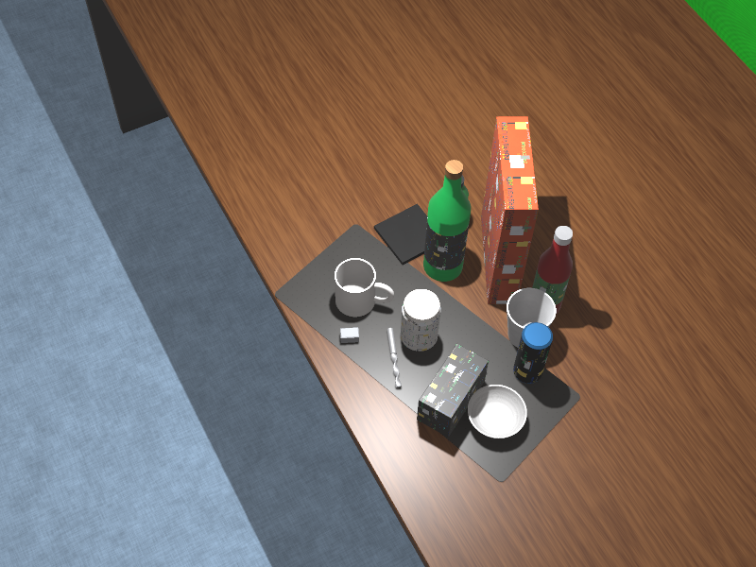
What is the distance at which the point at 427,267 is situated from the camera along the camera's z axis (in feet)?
6.96

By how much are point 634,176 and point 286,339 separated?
975mm

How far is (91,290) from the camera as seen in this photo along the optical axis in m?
2.86

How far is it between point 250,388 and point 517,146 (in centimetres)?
107.9

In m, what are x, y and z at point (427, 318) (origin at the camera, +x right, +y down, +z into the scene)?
(0.086, 0.062, 1.952)

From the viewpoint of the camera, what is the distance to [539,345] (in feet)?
6.25

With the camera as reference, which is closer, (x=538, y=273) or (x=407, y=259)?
(x=538, y=273)

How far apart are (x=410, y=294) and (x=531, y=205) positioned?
0.897ft

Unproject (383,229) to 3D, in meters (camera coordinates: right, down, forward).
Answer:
(0.010, -0.106, 2.181)

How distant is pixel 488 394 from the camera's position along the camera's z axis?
198.6cm

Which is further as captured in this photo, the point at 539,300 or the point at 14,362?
the point at 14,362

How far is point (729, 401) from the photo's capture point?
200.4cm

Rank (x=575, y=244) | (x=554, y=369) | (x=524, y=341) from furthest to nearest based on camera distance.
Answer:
1. (x=575, y=244)
2. (x=554, y=369)
3. (x=524, y=341)

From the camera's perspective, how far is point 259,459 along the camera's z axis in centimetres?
261.7

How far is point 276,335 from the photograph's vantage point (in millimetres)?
2796

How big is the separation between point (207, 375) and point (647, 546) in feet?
4.09

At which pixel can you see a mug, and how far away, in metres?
(357, 287), 2.114 metres

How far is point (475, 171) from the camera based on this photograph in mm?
2275
